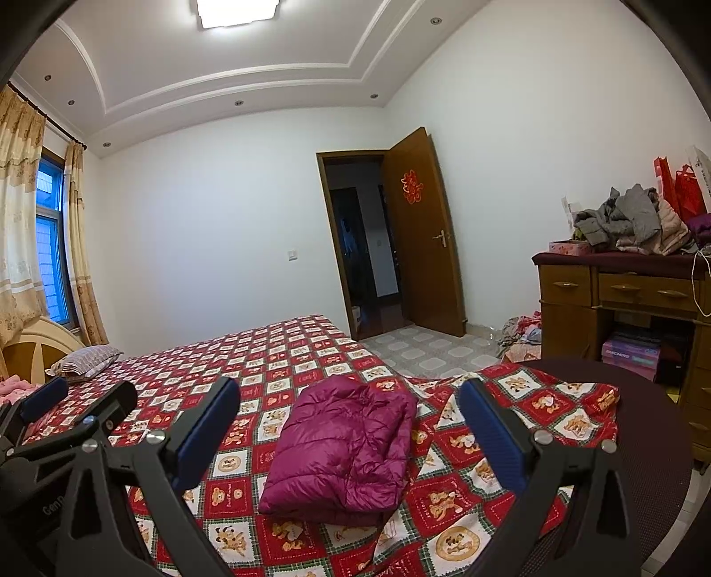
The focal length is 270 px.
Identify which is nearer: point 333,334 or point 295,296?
point 333,334

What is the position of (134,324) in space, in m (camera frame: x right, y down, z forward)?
(-2.097, 0.208, 2.075)

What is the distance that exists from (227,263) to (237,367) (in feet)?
5.40

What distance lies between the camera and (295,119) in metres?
2.45

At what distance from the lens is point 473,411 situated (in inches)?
3.98

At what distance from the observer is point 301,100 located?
2.32 meters

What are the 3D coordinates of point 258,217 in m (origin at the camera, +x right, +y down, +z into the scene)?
(-0.854, -0.826, 2.440)

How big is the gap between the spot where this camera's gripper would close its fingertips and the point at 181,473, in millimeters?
88

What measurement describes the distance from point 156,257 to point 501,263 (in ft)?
9.90

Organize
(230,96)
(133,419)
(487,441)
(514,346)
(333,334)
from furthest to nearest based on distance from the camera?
(230,96)
(514,346)
(333,334)
(133,419)
(487,441)

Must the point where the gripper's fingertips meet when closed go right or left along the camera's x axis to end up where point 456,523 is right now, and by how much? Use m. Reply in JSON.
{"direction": "right", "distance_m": 0.126}

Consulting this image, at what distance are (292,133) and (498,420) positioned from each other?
3.07 metres

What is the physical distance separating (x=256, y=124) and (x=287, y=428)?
2958 mm

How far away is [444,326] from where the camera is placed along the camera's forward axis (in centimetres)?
263.4

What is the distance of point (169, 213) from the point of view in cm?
213.7

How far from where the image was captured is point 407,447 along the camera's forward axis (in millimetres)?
364

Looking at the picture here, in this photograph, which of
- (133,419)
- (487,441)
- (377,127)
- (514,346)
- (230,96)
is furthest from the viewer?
(377,127)

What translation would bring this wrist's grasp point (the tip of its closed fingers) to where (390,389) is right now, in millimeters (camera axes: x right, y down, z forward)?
(104, 175, 512)

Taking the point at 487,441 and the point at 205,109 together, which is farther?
the point at 205,109

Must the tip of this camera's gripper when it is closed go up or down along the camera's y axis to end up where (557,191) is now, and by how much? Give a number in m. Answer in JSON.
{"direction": "up", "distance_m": 0.692}

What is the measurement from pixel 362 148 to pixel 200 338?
262.6 centimetres

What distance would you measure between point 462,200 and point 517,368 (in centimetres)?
192.0

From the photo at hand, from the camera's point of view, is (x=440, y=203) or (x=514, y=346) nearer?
(x=514, y=346)

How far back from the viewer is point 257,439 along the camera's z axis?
1.705ft

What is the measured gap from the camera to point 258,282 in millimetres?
2492

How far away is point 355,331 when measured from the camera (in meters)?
2.88

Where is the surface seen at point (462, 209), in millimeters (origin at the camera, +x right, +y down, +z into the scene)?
(977, -799, 2082)
